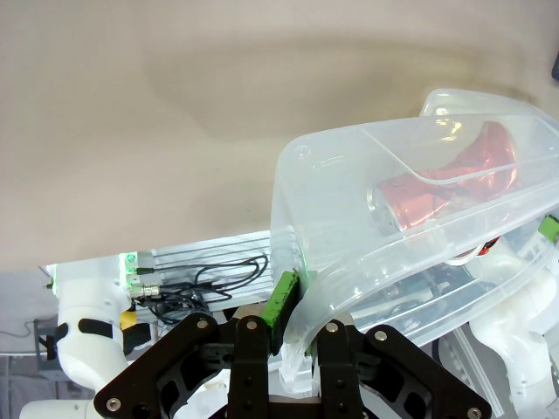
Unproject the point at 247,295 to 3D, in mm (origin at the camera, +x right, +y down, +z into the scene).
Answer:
(-84, 214, 813)

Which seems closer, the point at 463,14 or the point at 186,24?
the point at 186,24

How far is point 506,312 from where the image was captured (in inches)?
20.58

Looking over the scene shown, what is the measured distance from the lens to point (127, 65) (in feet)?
0.69

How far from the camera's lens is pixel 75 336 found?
0.37 m

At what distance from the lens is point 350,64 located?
27.0 cm

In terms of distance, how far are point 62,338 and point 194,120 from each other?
1.252ft

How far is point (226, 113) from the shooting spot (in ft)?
0.90

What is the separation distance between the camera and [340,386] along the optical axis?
82 mm

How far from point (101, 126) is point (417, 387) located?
286mm

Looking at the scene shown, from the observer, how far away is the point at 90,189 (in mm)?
283

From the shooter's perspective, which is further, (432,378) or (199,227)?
(199,227)

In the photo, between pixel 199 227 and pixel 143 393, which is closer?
pixel 143 393

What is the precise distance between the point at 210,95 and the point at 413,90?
218 millimetres

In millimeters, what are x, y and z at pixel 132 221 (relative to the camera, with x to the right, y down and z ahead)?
(-166, 8, 332)

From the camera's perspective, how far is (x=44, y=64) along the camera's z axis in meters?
0.18

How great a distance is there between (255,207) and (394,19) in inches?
10.14

